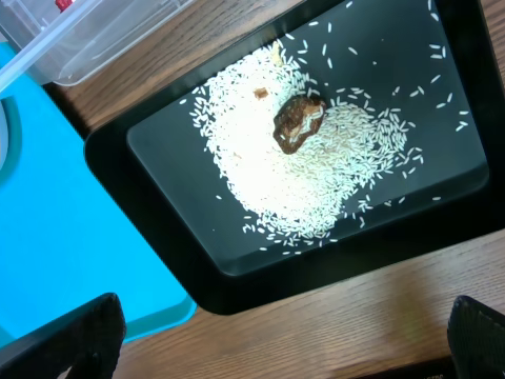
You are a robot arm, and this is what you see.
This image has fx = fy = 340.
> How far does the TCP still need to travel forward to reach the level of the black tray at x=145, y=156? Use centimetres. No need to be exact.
20 centimeters.
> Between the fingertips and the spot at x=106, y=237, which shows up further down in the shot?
The fingertips.
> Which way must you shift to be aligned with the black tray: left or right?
Left.
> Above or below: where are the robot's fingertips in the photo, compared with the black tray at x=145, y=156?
Below.
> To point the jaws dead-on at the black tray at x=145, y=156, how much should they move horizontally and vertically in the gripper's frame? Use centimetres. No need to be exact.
Left 12 centimeters / down 2 centimeters.
